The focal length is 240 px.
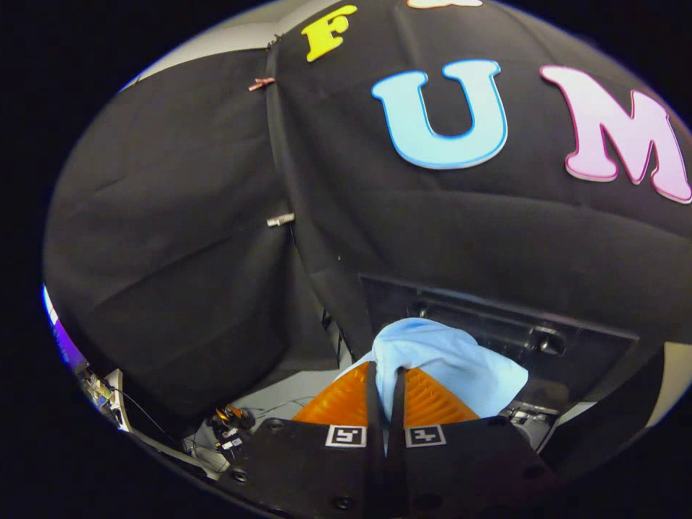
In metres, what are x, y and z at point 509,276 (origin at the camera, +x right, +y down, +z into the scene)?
(0.392, 0.044, 0.473)

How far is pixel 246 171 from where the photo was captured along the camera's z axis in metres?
0.82

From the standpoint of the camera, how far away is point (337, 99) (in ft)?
1.89

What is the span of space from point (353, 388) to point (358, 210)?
27.63 inches

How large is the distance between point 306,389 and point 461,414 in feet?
4.97

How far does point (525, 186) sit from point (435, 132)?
247 millimetres

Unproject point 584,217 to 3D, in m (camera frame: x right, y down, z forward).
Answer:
(0.460, -0.108, 0.277)

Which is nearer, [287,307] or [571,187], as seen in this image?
[571,187]

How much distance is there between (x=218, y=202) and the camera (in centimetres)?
79.1

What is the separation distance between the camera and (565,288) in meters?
0.36

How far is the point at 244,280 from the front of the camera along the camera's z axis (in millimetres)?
933

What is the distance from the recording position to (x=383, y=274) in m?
0.82

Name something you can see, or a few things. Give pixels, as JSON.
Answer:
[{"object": "light blue garment", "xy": [451, 357]}]

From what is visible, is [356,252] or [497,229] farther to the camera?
[356,252]

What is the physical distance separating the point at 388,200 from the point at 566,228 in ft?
1.56

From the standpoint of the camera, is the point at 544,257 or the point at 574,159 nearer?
the point at 574,159

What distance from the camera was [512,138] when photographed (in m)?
0.33

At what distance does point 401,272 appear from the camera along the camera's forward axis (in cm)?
75.2
